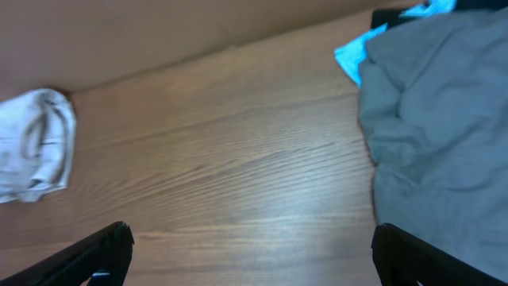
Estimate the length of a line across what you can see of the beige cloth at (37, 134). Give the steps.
Physical span ≈ 26.4 cm
Opposite edges: (37, 90), (37, 199)
Span in pixels = 199 − 90 = 109 px
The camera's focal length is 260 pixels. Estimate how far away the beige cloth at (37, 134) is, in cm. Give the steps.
Depth = focal length × physical span ÷ span in pixels = 260 × 26.4 ÷ 109 = 63.0 cm
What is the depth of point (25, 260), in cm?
60.1
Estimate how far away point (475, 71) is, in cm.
38.4
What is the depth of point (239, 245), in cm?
47.9
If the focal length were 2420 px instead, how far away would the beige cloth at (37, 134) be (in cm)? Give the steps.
Depth = focal length × physical span ÷ span in pixels = 2420 × 26.4 ÷ 109 = 586.1 cm
